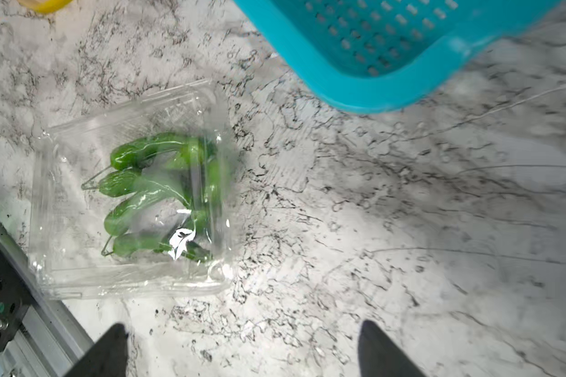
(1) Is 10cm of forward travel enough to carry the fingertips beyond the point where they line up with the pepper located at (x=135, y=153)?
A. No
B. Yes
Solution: A. No
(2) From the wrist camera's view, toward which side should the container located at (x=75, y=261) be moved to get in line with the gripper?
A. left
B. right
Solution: B. right
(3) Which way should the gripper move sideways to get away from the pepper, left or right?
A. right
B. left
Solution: A. right
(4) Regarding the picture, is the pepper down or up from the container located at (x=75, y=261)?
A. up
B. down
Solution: A. up
